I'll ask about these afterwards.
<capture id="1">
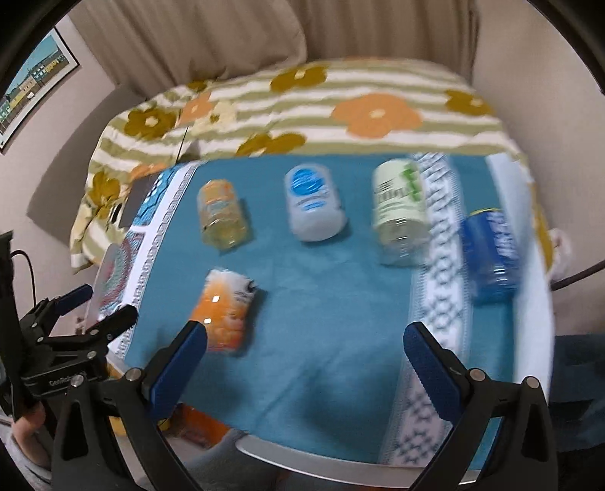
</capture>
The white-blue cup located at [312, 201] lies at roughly 238 mm from the camera.
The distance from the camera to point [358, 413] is 185 mm.
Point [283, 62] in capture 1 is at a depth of 984 mm.
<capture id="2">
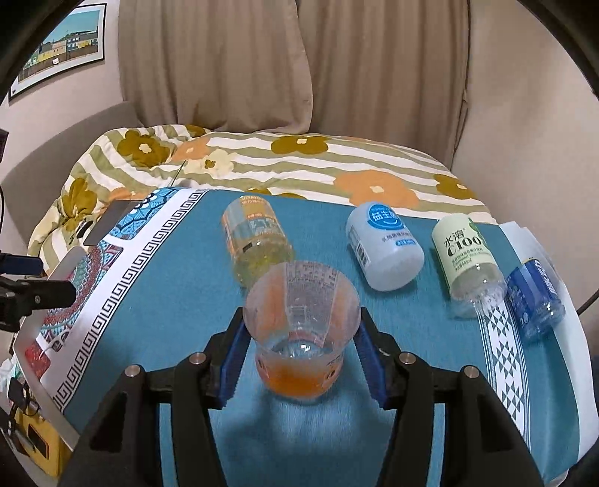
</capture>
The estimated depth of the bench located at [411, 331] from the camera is 187 mm.
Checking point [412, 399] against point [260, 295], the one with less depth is point [412, 399].
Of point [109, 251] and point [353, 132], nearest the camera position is point [109, 251].
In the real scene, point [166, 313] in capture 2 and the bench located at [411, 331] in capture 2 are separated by 237 mm, point to point.
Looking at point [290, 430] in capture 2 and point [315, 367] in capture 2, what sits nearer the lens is point [315, 367] in capture 2.
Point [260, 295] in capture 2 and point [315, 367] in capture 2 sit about 43 mm from each other.
